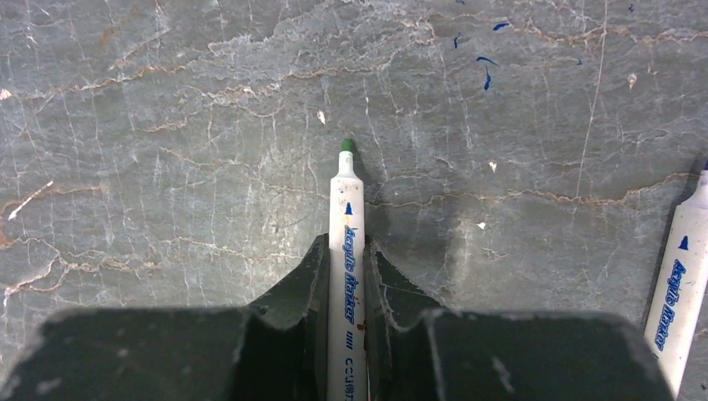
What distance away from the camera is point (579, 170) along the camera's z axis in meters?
0.14

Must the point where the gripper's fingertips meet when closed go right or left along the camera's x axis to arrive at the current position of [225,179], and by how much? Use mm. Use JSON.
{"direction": "left", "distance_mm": 56}

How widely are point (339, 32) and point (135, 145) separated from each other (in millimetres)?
107

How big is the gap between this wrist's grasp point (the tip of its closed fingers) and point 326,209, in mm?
17

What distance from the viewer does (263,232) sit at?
0.16 metres

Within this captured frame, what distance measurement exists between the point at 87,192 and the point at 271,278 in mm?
102

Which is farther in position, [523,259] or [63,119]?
[63,119]

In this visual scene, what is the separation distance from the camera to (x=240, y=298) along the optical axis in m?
0.17

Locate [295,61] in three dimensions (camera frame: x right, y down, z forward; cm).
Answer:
(-2.4, -5.9, 15.3)

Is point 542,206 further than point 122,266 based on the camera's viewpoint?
No

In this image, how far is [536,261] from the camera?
14.3 cm

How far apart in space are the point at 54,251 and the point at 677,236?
0.896 feet

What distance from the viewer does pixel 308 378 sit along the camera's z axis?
81 millimetres

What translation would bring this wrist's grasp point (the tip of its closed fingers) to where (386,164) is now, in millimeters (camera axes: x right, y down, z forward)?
(16, -32, 0)

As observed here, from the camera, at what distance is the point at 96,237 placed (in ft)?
0.58

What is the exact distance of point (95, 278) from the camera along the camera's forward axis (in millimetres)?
177

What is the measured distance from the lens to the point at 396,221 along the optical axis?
0.15 m

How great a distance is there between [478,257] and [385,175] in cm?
5.1

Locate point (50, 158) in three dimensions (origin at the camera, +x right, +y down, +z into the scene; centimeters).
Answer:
(-14.9, -2.1, 17.6)

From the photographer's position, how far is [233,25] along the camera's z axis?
0.511 feet

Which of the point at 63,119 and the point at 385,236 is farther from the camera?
the point at 63,119

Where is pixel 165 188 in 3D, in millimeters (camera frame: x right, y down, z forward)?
(-87, -6, 167)

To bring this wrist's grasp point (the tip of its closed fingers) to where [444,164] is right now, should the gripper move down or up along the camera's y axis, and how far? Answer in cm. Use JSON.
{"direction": "up", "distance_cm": 3.2}

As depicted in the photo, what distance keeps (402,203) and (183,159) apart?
0.10 meters

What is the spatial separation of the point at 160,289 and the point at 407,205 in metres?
0.12
